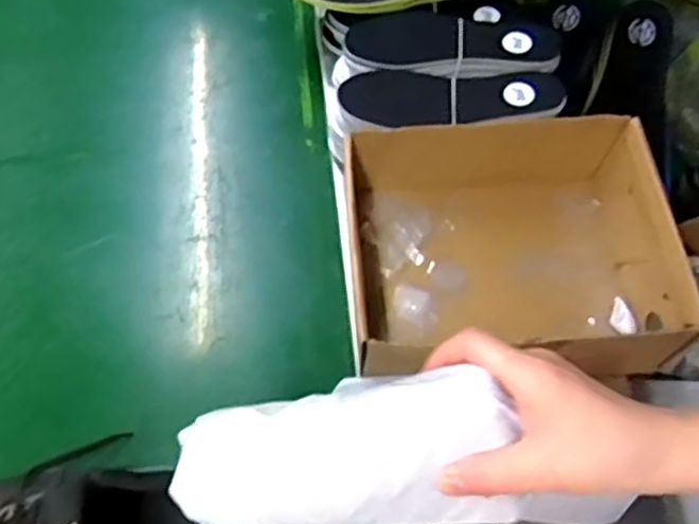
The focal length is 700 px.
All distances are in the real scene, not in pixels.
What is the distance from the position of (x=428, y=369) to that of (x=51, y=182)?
52.8cm

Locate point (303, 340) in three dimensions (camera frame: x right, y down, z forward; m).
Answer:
(-0.047, 0.077, 0.682)

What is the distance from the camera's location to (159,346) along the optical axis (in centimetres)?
66.8

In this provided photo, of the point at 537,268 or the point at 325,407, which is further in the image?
the point at 537,268

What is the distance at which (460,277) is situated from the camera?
683 mm

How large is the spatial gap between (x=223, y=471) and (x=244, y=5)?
64.3 centimetres

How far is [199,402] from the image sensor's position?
2.124ft

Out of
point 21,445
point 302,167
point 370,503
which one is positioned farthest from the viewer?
point 302,167

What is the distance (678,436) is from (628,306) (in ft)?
0.991

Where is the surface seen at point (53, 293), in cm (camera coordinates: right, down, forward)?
(-30.5, 3.3, 68.3)

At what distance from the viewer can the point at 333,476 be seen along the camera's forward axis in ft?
1.304

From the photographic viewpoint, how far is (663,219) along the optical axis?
0.614 metres

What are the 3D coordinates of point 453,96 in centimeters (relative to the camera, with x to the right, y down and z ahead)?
(9.6, -15.8, 69.1)

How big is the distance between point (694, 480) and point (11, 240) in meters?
0.639

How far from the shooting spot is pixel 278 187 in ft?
2.529

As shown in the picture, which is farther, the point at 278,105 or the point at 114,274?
the point at 278,105

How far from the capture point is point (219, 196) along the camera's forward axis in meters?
0.758

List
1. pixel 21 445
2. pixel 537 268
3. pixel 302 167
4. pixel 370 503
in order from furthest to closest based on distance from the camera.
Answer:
1. pixel 302 167
2. pixel 537 268
3. pixel 21 445
4. pixel 370 503

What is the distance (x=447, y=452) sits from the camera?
38.6cm

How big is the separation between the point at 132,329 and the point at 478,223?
357mm

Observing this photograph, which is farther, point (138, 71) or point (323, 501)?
point (138, 71)

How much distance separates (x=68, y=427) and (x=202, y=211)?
0.265 meters

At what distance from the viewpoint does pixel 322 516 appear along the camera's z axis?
39.7 cm
